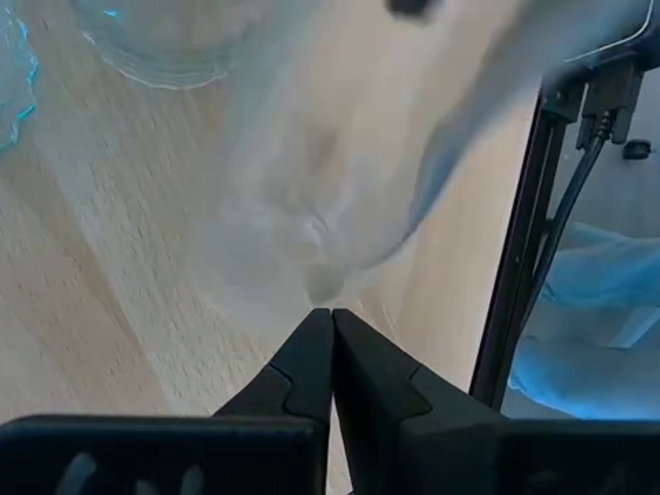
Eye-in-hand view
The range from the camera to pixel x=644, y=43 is 212 mm.
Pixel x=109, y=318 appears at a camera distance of 145 mm.
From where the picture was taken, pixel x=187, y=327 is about 154 mm away.
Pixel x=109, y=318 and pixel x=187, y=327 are 26 mm apart.
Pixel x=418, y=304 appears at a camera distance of 233 mm.
